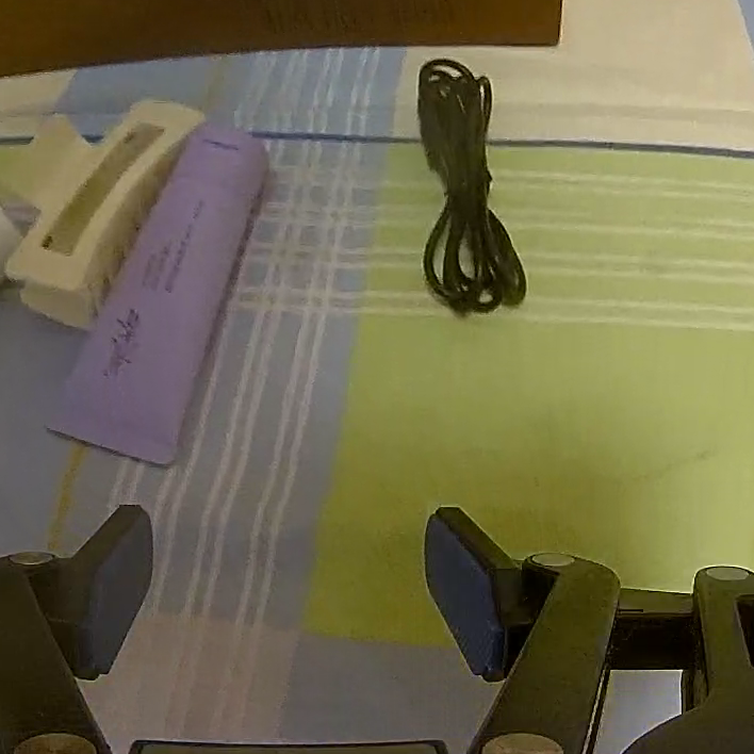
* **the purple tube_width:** 3cm
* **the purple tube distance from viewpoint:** 23cm
